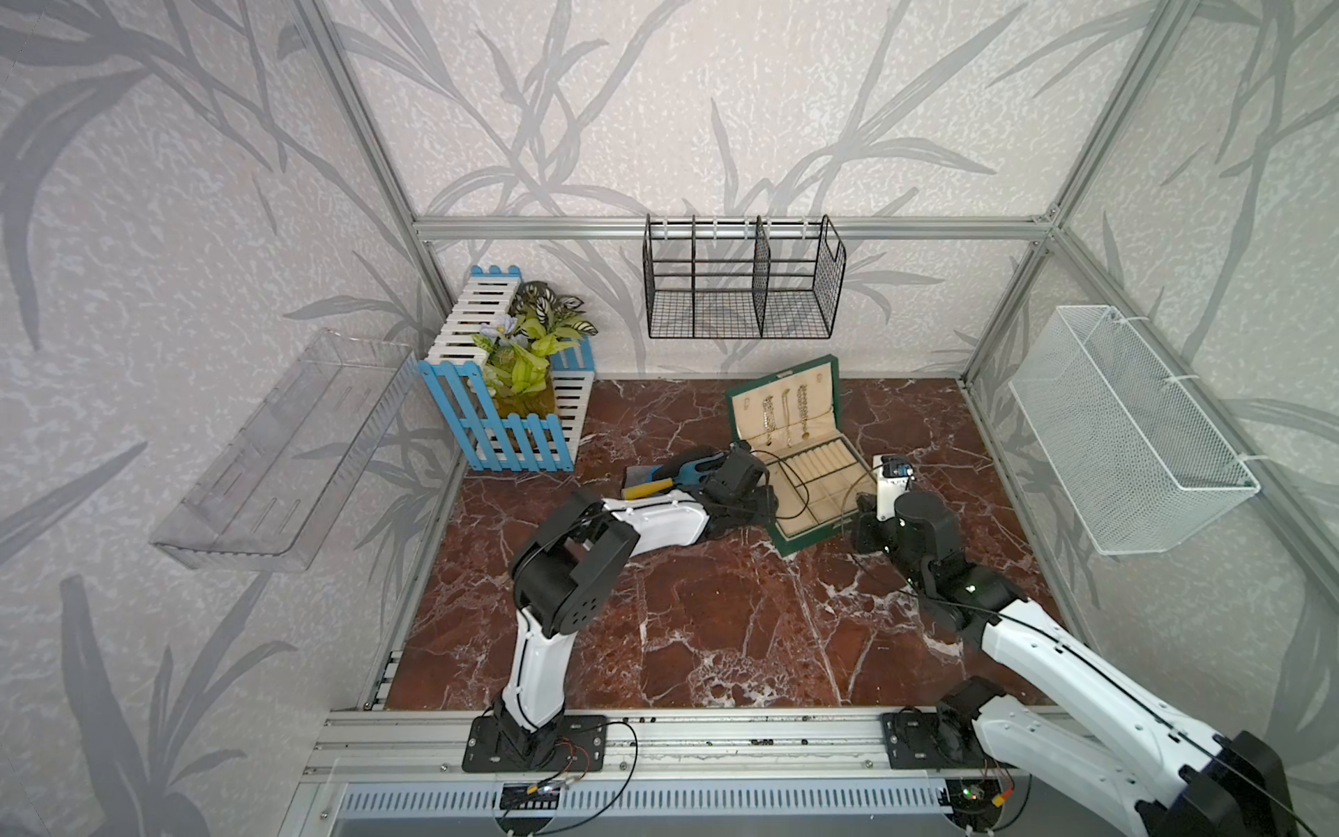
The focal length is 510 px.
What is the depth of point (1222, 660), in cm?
67.5
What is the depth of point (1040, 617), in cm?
53.4
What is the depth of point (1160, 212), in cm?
76.4
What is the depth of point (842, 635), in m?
0.853
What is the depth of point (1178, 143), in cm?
73.6
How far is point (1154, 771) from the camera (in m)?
0.424
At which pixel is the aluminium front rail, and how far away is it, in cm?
(386, 745), 76.3 cm
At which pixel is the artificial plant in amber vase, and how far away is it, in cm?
(520, 348), 89.9 cm
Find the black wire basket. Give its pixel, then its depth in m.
(706, 278), 1.075 m
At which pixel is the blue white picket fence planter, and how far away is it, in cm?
(454, 374), 86.7 cm
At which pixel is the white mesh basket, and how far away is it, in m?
(1148, 473), 0.635 m
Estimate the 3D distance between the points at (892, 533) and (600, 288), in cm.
75.7
